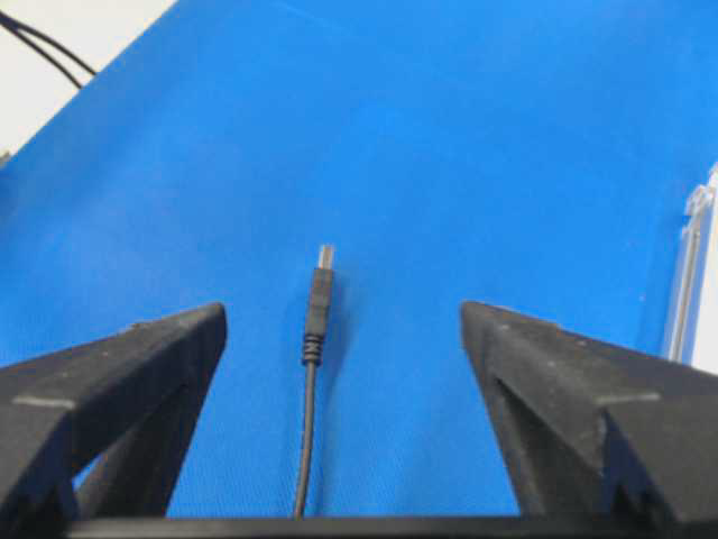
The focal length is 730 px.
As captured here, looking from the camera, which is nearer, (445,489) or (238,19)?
(445,489)

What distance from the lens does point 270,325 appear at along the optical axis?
25.9 centimetres

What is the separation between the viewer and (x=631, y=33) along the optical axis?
1.278ft

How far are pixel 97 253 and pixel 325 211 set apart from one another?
0.088m

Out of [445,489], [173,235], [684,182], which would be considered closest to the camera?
[445,489]

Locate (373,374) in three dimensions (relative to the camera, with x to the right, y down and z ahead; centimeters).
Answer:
(0.6, 3.3, 25.2)

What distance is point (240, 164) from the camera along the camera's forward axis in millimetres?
303

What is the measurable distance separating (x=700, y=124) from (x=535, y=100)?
82 mm

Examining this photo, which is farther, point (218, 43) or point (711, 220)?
point (218, 43)

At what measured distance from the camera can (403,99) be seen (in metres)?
0.338

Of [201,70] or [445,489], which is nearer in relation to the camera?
[445,489]

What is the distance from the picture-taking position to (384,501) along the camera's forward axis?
227mm

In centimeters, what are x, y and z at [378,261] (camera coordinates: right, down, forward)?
(0.9, -0.7, 28.1)

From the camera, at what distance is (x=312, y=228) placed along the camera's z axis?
28.6 centimetres

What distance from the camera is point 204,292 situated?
264mm

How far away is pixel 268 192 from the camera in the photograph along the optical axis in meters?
0.296

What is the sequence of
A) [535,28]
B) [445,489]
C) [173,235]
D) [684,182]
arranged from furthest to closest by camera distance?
[535,28], [684,182], [173,235], [445,489]

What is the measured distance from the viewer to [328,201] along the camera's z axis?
0.971 ft

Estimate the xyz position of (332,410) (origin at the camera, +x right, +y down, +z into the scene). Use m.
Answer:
(-0.007, 0.044, 0.243)

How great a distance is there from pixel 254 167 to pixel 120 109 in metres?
0.066

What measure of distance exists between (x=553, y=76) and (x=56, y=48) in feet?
0.782

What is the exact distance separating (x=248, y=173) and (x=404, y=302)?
0.086 metres

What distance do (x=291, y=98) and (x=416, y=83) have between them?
6.1 centimetres
